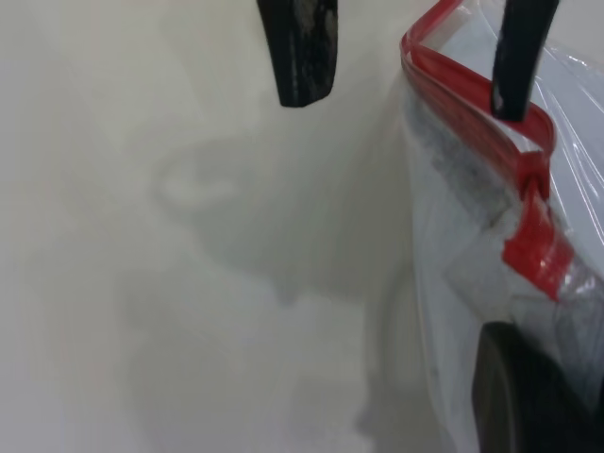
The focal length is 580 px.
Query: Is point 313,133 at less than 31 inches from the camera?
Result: Yes.
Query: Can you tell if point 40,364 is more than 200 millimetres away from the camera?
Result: Yes.
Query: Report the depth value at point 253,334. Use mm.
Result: About 287 millimetres.
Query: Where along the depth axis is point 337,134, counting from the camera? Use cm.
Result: About 34.0 centimetres.
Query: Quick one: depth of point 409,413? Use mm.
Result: About 270 millimetres.
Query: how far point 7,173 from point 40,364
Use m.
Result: About 0.119 metres.
